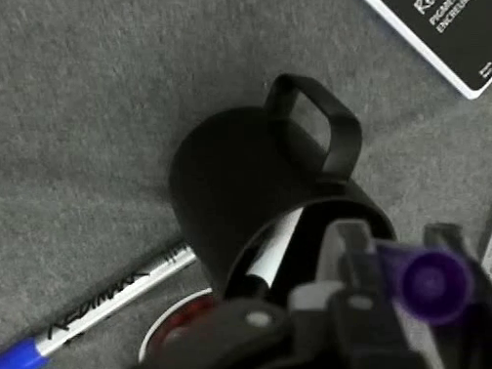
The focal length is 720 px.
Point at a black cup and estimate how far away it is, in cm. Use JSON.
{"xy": [256, 173], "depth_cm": 31.7}
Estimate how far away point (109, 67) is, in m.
0.340
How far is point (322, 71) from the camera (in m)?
0.386
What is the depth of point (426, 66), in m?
0.410
